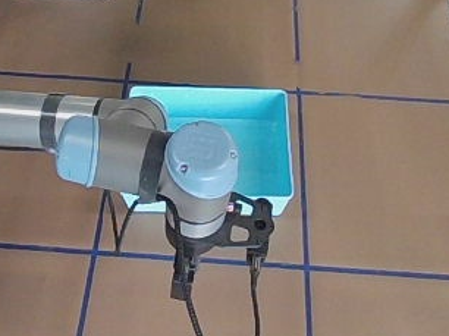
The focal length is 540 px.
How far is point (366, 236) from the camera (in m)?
1.042
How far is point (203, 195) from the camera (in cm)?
56.0
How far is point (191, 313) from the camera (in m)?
0.963
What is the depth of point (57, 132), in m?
0.702
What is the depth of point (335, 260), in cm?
101.5
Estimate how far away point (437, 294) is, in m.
0.979
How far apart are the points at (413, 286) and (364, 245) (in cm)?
10.7
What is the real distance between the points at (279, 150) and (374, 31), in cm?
43.4
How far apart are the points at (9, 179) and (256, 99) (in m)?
0.537
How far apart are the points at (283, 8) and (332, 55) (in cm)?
18.7
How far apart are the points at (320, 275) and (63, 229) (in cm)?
49.4
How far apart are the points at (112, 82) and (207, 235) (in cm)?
67.0
